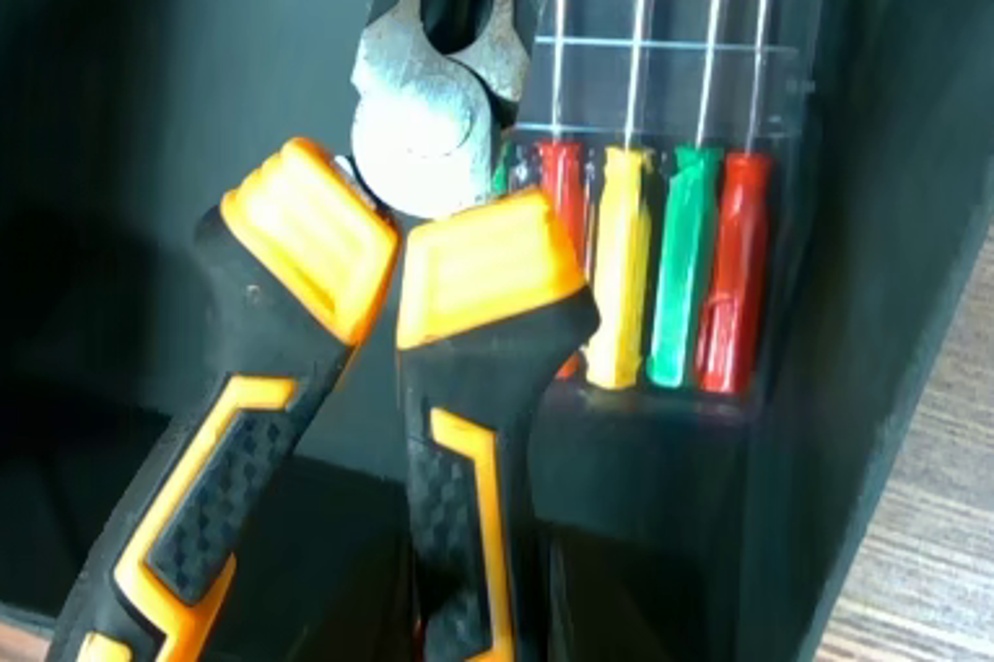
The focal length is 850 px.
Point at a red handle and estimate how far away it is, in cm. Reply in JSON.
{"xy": [730, 325], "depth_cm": 18.8}
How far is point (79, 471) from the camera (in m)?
0.203
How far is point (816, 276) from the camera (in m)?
0.177
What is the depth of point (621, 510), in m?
0.213
